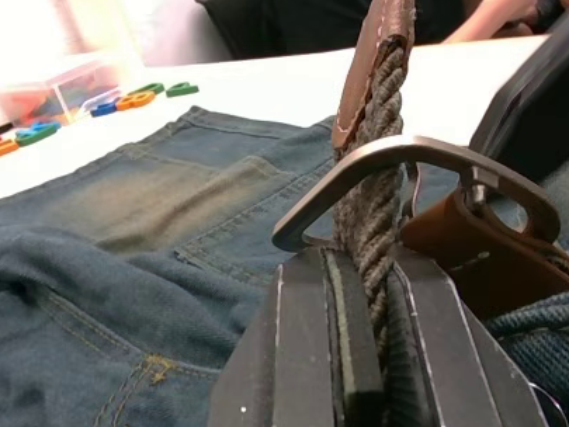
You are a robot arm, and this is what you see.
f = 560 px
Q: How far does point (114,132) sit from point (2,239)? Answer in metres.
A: They're about 0.332 m apart.
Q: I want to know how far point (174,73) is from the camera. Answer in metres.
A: Point (174,73) sits about 0.807 m away.
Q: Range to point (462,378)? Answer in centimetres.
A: I'd say 6.1 cm.
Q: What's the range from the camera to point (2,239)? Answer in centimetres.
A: I'd say 29.6 cm.
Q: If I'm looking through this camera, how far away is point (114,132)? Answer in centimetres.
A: I'd say 61.1 cm.
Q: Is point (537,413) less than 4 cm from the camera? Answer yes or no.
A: No.
